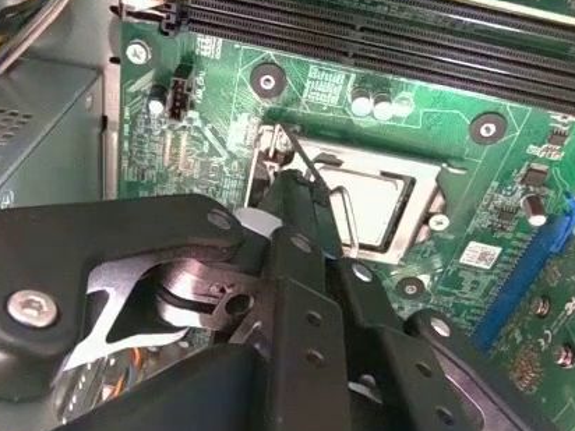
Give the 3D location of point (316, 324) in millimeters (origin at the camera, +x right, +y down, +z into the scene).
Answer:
(5, 18, 93)

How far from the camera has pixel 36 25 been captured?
0.552ft

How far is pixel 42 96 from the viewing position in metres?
0.173

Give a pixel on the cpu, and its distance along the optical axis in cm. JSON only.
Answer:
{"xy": [376, 201], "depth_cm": 20.3}

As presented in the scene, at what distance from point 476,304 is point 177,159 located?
0.452 feet

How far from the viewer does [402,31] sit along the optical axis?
0.553 feet

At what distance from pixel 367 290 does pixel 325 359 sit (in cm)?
3.9

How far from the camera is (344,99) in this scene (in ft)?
0.617

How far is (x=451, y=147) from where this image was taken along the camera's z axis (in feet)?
0.641

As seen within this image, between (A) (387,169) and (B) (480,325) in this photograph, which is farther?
(B) (480,325)

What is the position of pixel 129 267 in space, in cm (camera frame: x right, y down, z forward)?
(-2.7, 0.9, 9.2)

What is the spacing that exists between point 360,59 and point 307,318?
106mm

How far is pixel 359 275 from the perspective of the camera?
0.411 feet

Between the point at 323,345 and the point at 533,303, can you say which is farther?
the point at 533,303

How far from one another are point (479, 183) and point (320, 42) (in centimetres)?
7.8

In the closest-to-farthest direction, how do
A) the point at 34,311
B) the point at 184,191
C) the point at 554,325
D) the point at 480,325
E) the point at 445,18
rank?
the point at 34,311
the point at 445,18
the point at 554,325
the point at 184,191
the point at 480,325

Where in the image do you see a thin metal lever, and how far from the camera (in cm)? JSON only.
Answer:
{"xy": [348, 209], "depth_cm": 20.5}

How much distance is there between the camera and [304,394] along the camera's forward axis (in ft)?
0.242

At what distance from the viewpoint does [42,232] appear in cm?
8.3
